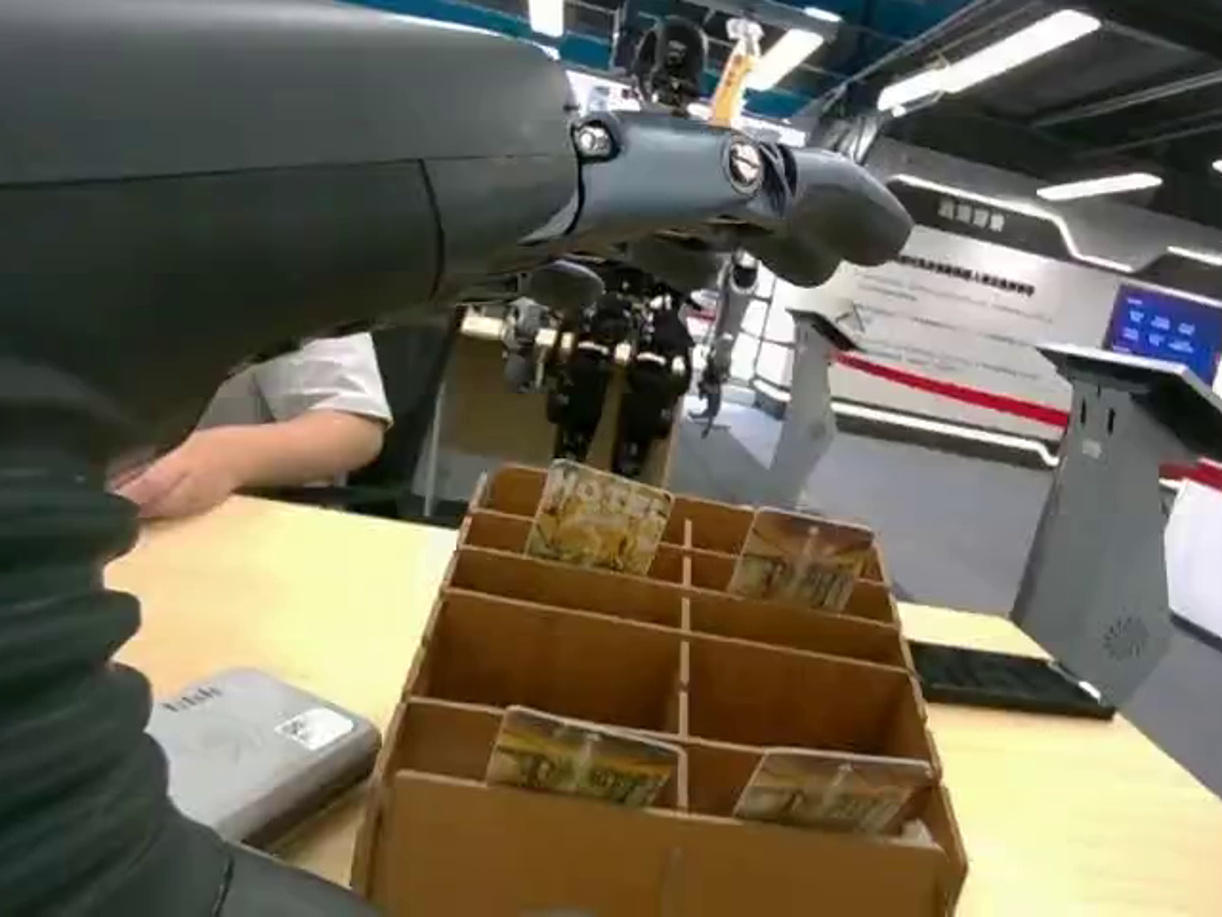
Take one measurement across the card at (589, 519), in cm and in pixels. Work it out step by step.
Actual size ≈ 5.2 cm
Edge pixels: (538, 504), (659, 540)
Apparent size = √((659 − 538)² + (540 − 504)²) = 126 px
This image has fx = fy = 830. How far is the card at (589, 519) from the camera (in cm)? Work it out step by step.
Distance from the camera = focal length × actual size / apparent size = 830 × 5.2 / 126 = 34.3 cm
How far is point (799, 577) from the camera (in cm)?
35.5
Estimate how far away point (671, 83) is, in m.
2.424
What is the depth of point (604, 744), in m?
0.238
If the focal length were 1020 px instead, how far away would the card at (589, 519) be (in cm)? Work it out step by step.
Distance from the camera = focal length × actual size / apparent size = 1020 × 5.2 / 126 = 42.1 cm
